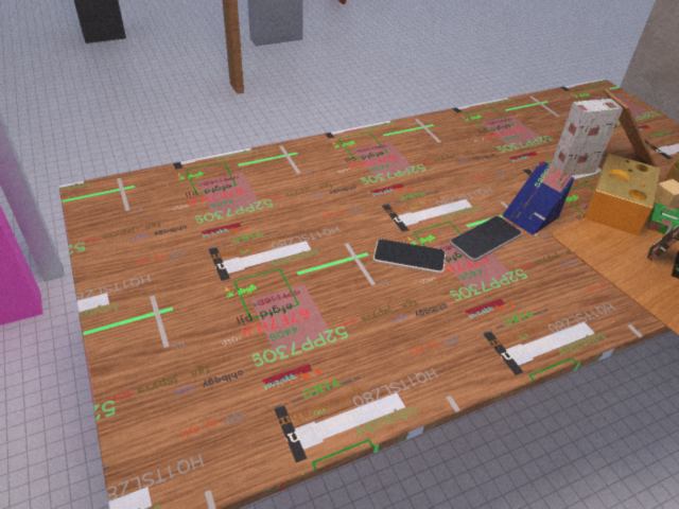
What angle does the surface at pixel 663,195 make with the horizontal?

89 degrees

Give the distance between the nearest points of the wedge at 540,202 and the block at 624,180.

5.6 cm

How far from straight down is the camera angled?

47 degrees

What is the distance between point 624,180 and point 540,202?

21.5 cm

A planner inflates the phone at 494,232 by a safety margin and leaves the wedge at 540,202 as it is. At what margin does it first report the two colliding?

1.3 cm

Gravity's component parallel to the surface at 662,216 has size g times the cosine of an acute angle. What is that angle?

89 degrees

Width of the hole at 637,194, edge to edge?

3.8 cm

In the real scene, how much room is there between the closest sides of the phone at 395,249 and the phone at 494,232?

2.8 cm

